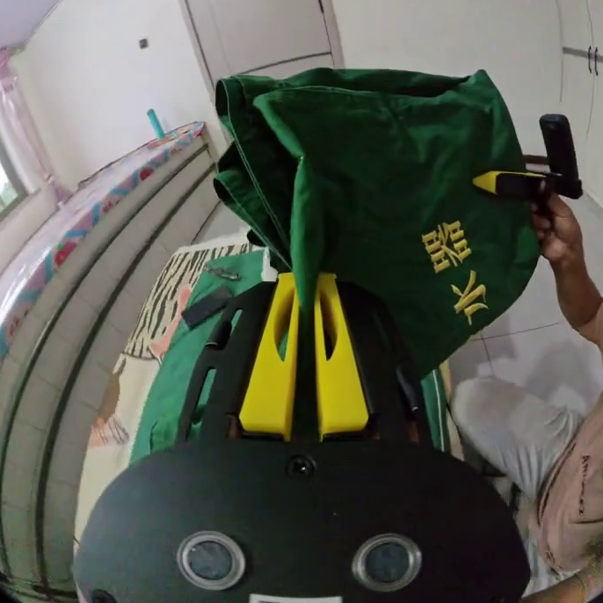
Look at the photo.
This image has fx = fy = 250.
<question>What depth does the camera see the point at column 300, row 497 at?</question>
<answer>Roughly 4.4 cm.</answer>
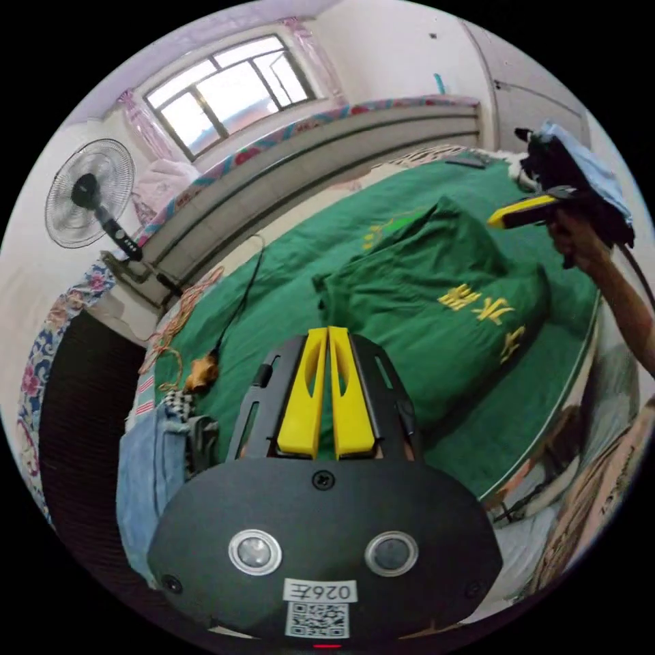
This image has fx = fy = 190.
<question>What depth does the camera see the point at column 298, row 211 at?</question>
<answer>Roughly 66.6 cm.</answer>
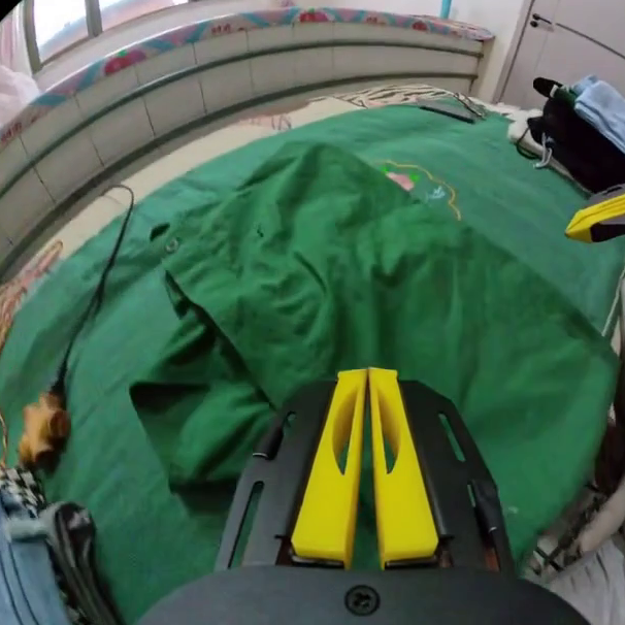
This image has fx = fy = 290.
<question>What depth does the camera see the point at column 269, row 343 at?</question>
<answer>Roughly 28.0 cm.</answer>
